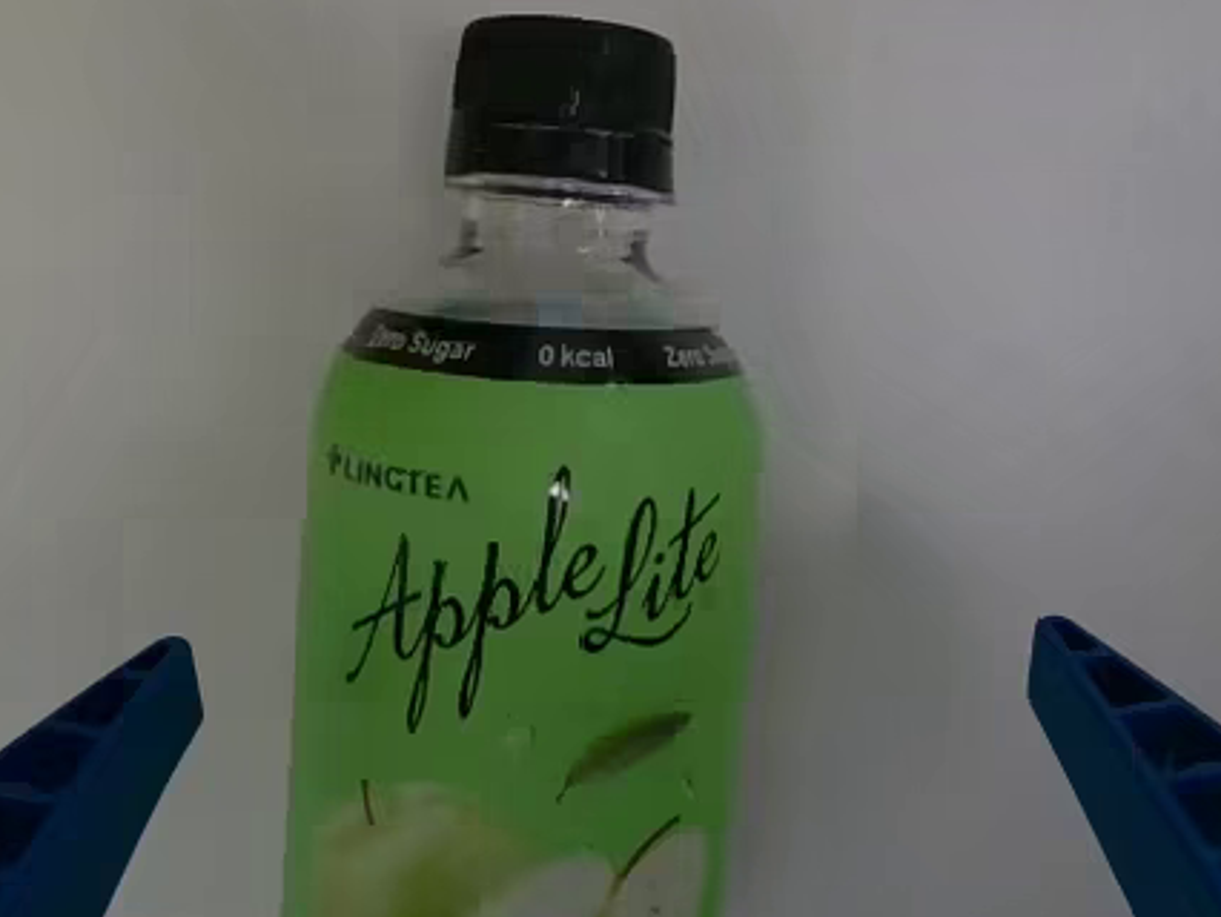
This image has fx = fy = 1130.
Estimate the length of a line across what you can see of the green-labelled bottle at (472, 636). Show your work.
True size ~ 5.8 cm
Opposite edges: (296, 627), (748, 652)
Size in the image = sqrt((748 - 296)**2 + (652 - 627)**2) = 453 px
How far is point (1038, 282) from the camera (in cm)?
18.1
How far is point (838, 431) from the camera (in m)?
0.187
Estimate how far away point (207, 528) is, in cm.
19.4
